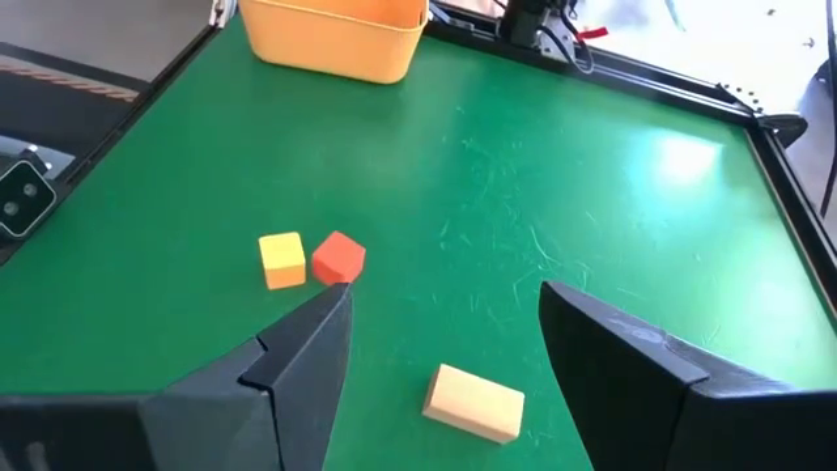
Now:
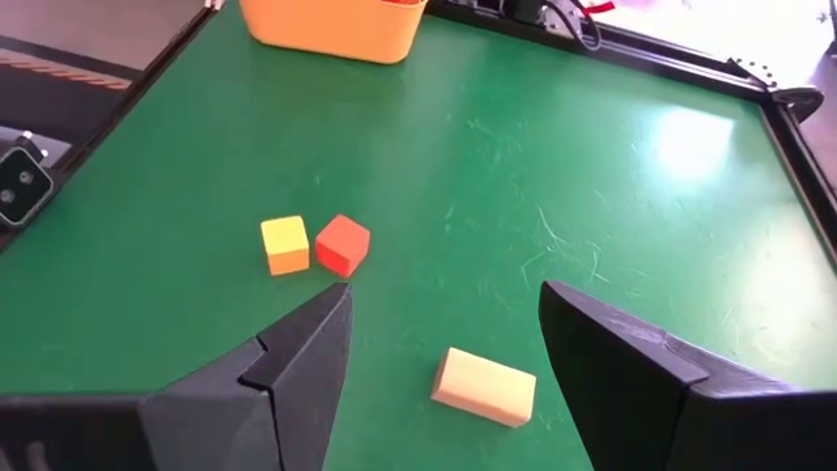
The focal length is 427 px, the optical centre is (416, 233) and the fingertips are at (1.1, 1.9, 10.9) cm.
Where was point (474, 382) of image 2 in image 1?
[464, 398]
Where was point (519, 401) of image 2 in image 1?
[508, 417]
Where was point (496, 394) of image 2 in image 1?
[486, 410]
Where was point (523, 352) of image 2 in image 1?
[513, 369]
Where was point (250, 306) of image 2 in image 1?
[246, 318]
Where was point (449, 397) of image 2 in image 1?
[439, 412]
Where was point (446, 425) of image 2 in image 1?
[437, 441]
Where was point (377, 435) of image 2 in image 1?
[370, 449]
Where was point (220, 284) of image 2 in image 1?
[217, 297]
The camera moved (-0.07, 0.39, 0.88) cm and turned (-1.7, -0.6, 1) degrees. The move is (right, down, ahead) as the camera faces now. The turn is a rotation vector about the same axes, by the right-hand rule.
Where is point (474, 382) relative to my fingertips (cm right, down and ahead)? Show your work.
In image 1: (464, 398)
Lens distortion: small
Corrected for the turn = (464, 398) rotated by (1.7, 0.6, -1) degrees = (471, 383)
Disparity in x = 471 − 474 = -3 px, too small to triangulate
Depth by eye ≈ 27.0 cm
Right of the camera = (x − centre x) × depth / focal length = (474 − 416) × 27.0 / 427 = 3.7 cm
Down from the camera = (y − centre y) × depth / focal length = (382 − 233) × 27.0 / 427 = 9.4 cm
Offset = (right, down, depth) − fingertips = (3.7, 9.4, 27.0) − (1.1, 1.9, 10.9) = (2.6, 7.5, 16.1) cm
Would closing now pinch that exact spot? no
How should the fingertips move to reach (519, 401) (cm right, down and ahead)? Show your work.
In image 1: (508, 417)
Lens distortion: small
Corrected for the turn = (508, 417) rotated by (1.7, 0.6, -1) degrees = (515, 401)
Disparity in x = 515 − 519 = -4 px, too small to triangulate
Depth by eye ≈ 26.8 cm
Right of the camera = (x − centre x) × depth / focal length = (519 − 416) × 26.8 / 427 = 6.5 cm
Down from the camera = (y − centre y) × depth / focal length = (401 − 233) × 26.8 / 427 = 10.5 cm
Offset = (right, down, depth) − fingertips = (6.5, 10.5, 26.8) − (1.1, 1.9, 10.9) = (5.4, 8.6, 15.9) cm
Would closing now pinch that exact spot? no
